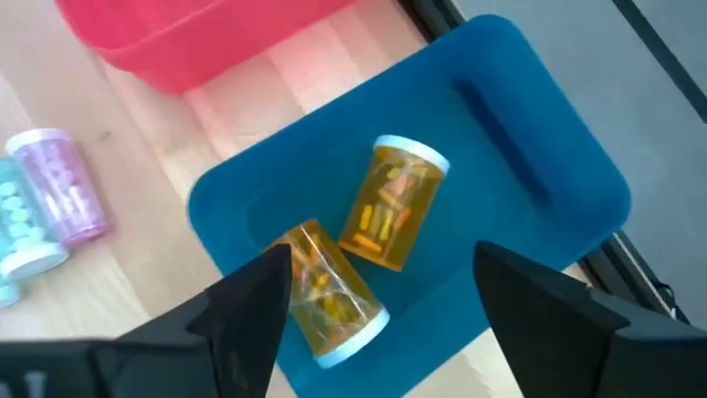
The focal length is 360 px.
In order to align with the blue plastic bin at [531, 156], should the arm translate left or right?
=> right
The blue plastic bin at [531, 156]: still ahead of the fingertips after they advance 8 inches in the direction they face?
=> no
